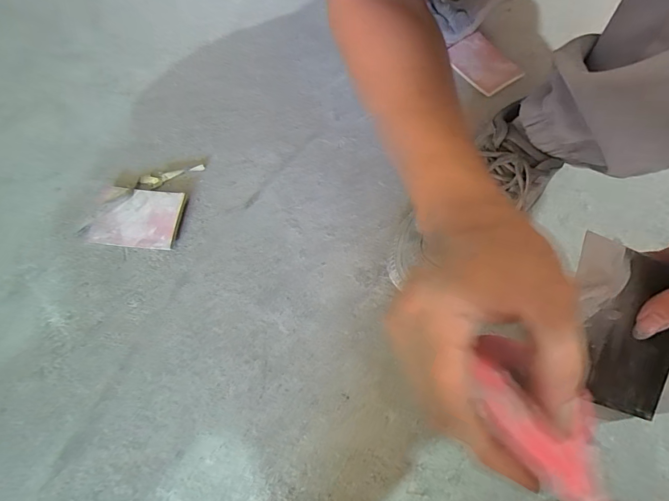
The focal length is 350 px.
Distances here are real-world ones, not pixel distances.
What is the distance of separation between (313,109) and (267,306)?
0.288 metres

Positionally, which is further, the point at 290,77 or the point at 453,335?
the point at 290,77

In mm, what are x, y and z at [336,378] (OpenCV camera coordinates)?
(2, 135, 371)

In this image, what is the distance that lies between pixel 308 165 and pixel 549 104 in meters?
0.270

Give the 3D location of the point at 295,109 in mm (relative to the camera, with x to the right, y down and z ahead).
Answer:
(-55, -200, 501)

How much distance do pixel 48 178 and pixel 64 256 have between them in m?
0.097

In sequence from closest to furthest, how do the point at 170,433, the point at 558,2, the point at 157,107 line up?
the point at 170,433 → the point at 157,107 → the point at 558,2

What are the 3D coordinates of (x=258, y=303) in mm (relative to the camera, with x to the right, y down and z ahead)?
(-85, 60, 398)

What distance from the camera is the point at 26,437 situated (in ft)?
1.111

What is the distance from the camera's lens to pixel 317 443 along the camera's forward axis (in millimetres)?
349

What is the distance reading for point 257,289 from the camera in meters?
0.404

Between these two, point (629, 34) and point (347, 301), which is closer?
point (629, 34)

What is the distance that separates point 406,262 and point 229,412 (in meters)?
0.238

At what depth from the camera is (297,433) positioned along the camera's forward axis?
352mm

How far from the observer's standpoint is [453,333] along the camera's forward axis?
0.489 ft

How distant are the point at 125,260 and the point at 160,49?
1.154ft

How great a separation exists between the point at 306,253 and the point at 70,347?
0.882 feet

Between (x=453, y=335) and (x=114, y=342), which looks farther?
(x=114, y=342)

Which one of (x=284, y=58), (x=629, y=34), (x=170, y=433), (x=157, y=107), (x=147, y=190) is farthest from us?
(x=284, y=58)

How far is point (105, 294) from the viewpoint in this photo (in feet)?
1.294

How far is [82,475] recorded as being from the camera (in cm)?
33.4

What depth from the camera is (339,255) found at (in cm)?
42.0

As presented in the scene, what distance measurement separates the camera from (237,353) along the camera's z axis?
377 mm
